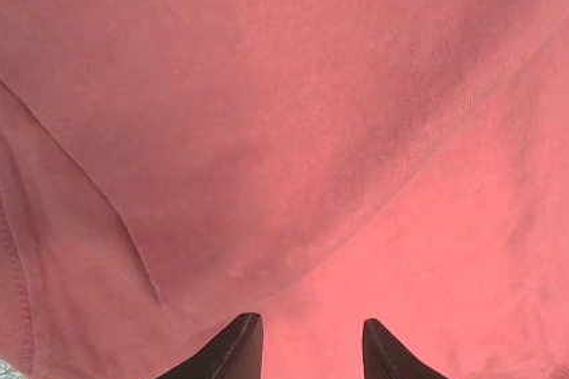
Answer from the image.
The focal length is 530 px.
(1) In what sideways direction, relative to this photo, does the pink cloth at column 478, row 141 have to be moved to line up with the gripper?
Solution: left
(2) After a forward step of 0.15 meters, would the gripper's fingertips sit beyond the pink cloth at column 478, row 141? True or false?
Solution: True
